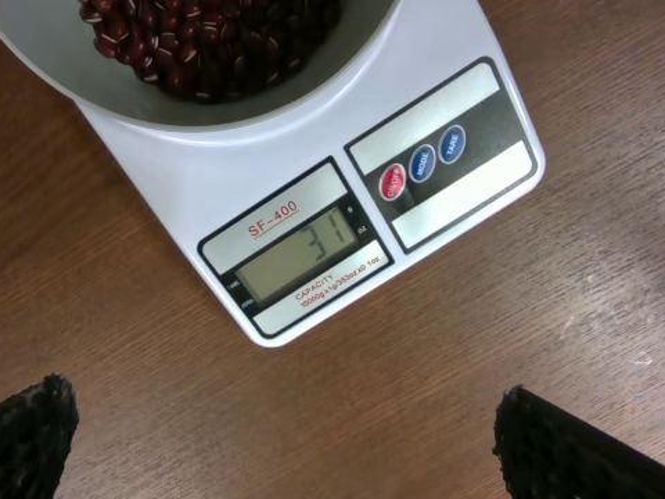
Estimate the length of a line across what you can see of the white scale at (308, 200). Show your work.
Physical span ≈ 15.3 cm
Edge pixels: (168, 231), (494, 35)
Span in pixels = √((494 − 168)² + (231 − 35)²) = 380 px
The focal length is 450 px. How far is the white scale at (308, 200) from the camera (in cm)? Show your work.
Depth = focal length × physical span / span in pixels = 450 × 15.3 / 380 = 18.1 cm
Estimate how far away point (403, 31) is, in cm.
17.3
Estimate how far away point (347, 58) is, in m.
0.12
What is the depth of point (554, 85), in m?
0.20
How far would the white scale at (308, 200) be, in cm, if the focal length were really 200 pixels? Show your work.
Depth = focal length × physical span / span in pixels = 200 × 15.3 / 380 = 8.1 cm
